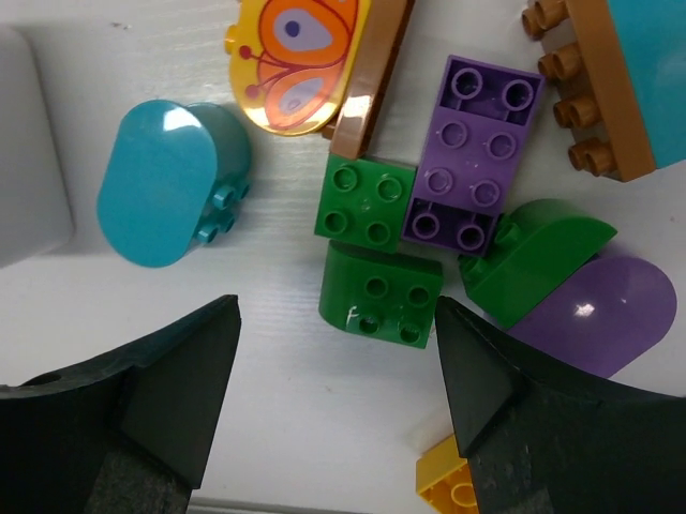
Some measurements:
After rotating the frame by 180°, which direction from the purple lego seen at (487, 104), left or right, would you look to find the green brick seen at (377, 295)? right
From which side of the photo should a sideways-moving cover start so that the purple lego seen at (487, 104) stays visible longer than the butterfly, left or right? left
A cursor meant for the butterfly was placed on the teal rounded lego seen at (175, 182) by mistake. Which direction, as seen in this photo, corrects it: left or right? right
Sorting by position in the frame with the lowest in the image listed first, which of the green brick seen at (377, 295) or the teal rounded lego seen at (175, 182) comes first? the green brick
To move the green brick seen at (377, 295) onto the spot of the teal rounded lego seen at (175, 182) by the shortest path, which way does it go in the image, left or right? left
With y measured upward from the image's bottom edge, which of the teal rounded lego seen at (175, 182) or the purple lego seen at (487, 104) comes first when sorting by y descending? the purple lego
